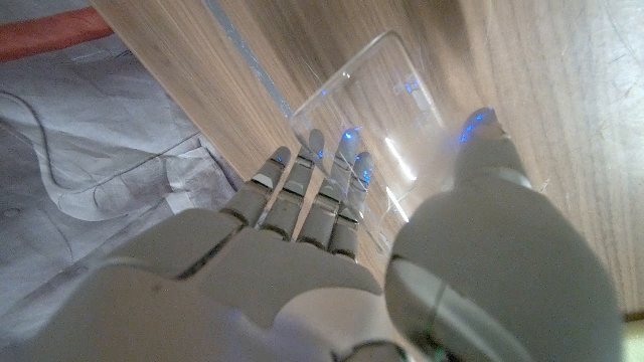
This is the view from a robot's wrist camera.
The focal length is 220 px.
Question: What's the depth to point <537, 172>?
Answer: 0.176m

Question: Report the depth value at point <501, 67>.
Answer: 0.146m

Question: Estimate the distance from the camera to point <446, 91>.
Answer: 0.170m

